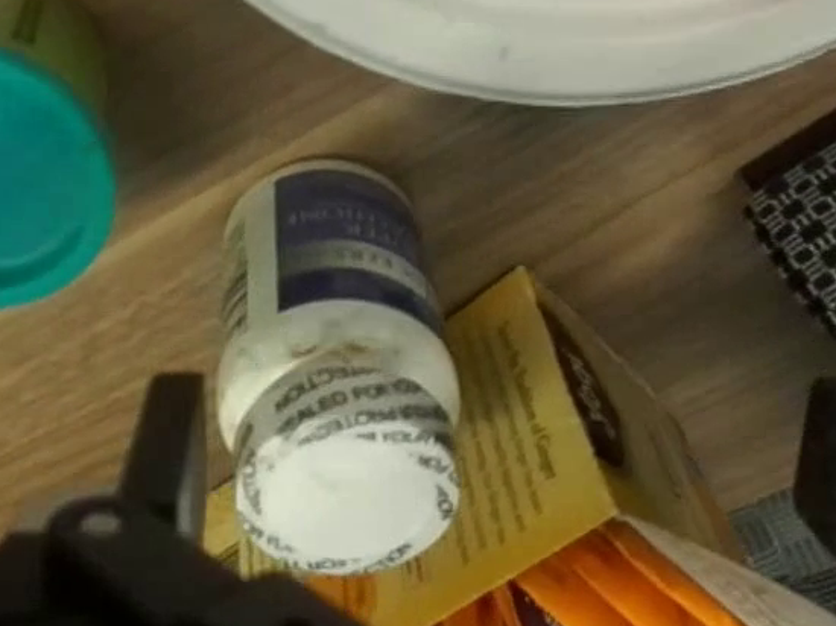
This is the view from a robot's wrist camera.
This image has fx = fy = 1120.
width across the white pill bottle: 4.3 cm.
depth reading for the white pill bottle: 19.5 cm.
